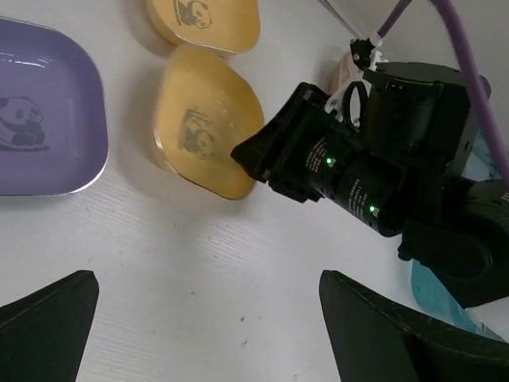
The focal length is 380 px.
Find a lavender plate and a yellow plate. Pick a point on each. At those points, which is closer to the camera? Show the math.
Lavender plate: at (8, 106), depth ≈ 31.3 cm
Yellow plate: at (209, 110), depth ≈ 41.2 cm
Depths: 31.3 < 41.2
Answer: lavender plate
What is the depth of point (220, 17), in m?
0.447
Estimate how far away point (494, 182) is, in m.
0.251
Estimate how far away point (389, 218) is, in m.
0.272
